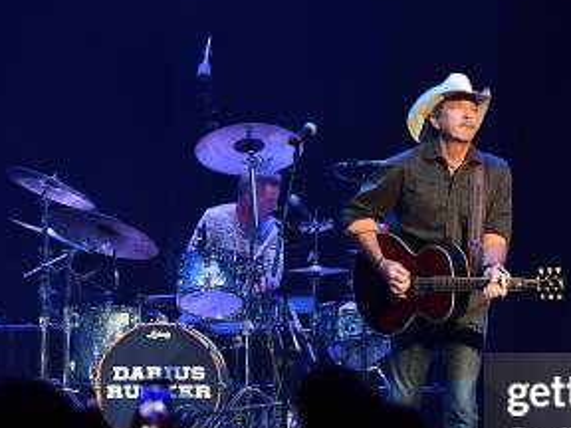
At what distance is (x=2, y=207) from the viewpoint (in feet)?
95.1

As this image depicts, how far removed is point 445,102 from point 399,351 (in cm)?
164

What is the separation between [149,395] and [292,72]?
1685 cm

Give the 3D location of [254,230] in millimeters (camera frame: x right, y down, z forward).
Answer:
(-239, 131, 24659)

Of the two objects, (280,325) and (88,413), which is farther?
(280,325)

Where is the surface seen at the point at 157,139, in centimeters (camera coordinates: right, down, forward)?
(-115, -67, 2850)

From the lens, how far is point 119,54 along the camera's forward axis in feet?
92.5

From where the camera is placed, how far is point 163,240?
28637mm

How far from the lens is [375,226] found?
18.4m

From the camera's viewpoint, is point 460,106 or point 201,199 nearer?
point 460,106

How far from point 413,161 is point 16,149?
11008 mm

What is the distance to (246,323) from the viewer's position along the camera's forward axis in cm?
2460

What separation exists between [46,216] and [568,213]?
435 centimetres

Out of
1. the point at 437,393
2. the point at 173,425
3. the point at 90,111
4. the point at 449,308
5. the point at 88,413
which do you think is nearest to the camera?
the point at 88,413

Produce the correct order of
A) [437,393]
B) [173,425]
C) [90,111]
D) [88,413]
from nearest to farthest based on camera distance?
[88,413], [173,425], [437,393], [90,111]

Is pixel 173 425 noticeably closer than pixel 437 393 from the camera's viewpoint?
Yes

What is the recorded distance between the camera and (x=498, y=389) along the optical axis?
67.8 ft

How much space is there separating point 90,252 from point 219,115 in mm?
2554

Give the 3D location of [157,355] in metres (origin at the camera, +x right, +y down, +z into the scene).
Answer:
(-0.98, 1.09, 24.32)

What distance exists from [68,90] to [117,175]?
90 centimetres

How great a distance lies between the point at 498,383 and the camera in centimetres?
2072

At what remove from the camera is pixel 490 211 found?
18.2 m

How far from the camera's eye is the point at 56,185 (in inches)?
960
